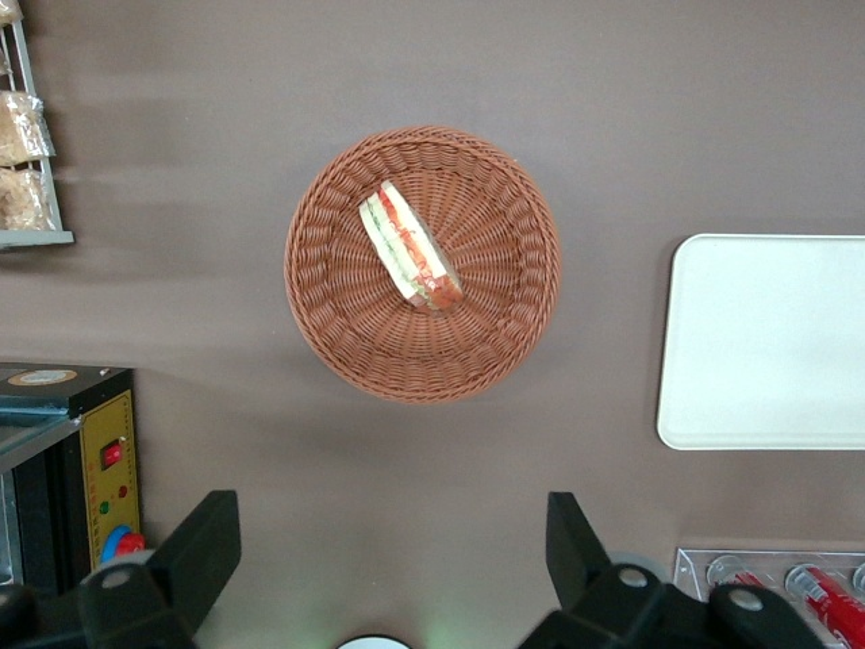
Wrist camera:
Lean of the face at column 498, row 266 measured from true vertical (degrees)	89
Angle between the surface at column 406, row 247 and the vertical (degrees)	46
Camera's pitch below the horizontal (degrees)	80
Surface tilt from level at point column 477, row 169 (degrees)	63
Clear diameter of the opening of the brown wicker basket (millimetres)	275
